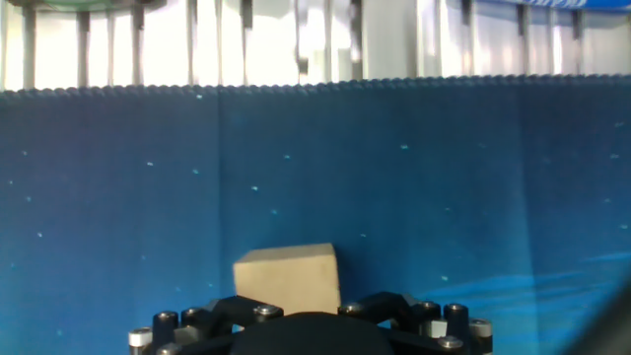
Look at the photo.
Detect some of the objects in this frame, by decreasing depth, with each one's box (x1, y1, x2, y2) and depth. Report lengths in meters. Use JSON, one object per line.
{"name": "blue object", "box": [0, 77, 631, 355], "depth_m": 0.317}
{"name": "beige wooden block", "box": [234, 244, 340, 315], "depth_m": 0.258}

